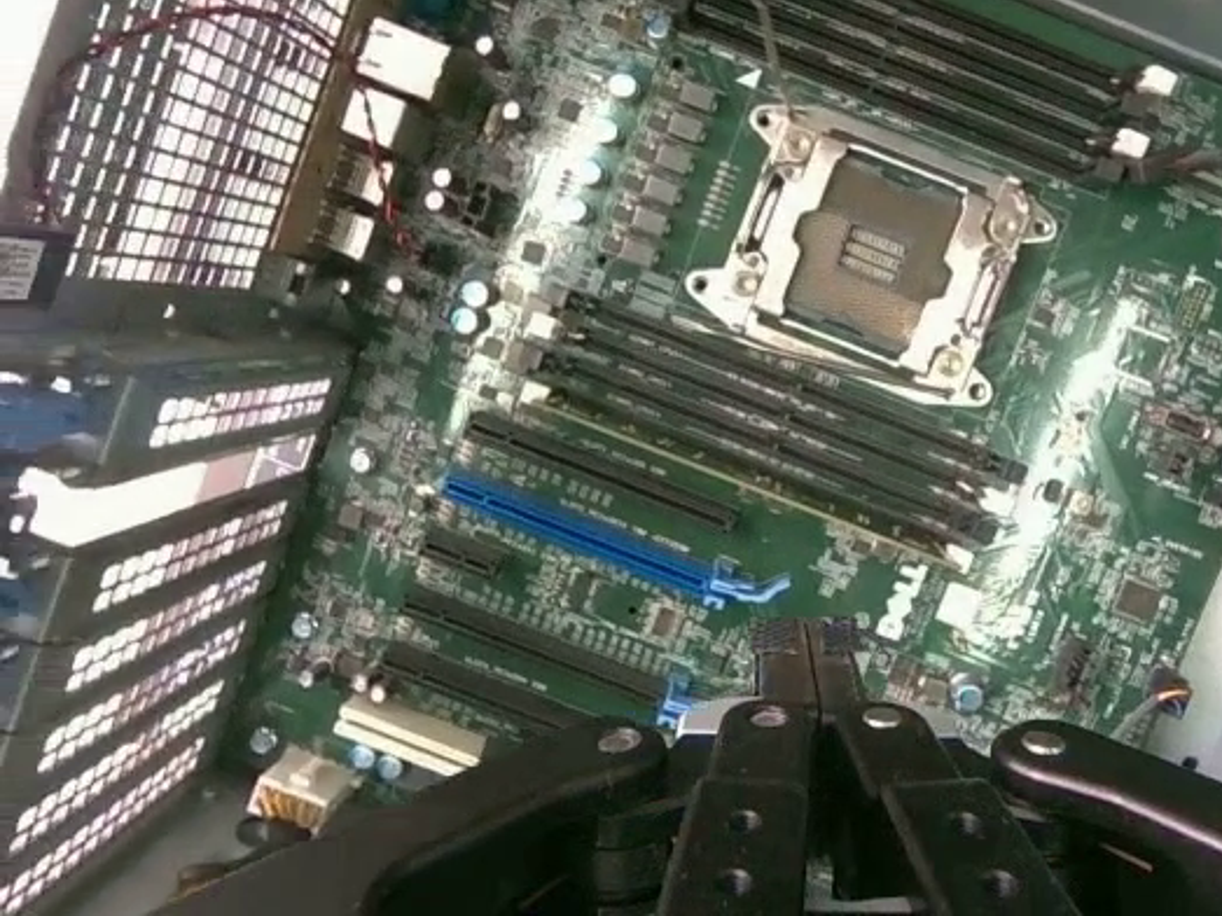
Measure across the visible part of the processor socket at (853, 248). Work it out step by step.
True span: about 8.3 cm
Opposite edges: (748, 209), (997, 303)
Span in the image = sqrt((997 - 748)^2 + (303 - 209)^2) = 266 px
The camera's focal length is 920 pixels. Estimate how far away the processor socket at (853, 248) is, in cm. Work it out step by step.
Distance from the camera = focal length * true span / span in the image = 920 * 8.3 / 266 = 28.7 cm
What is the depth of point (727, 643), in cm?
30.1
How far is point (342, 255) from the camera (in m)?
0.290
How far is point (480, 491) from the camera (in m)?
0.290
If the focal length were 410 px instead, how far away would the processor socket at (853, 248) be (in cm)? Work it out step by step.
Distance from the camera = focal length * true span / span in the image = 410 * 8.3 / 266 = 12.8 cm
